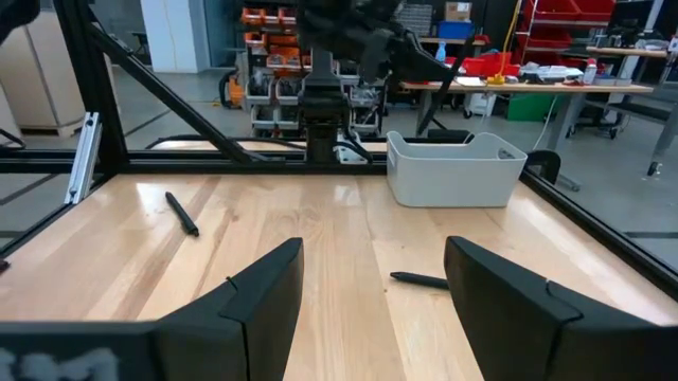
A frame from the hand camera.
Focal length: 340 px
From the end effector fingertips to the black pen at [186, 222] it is 15.7 in.
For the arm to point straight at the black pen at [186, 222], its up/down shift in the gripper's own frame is 5.5 in down.
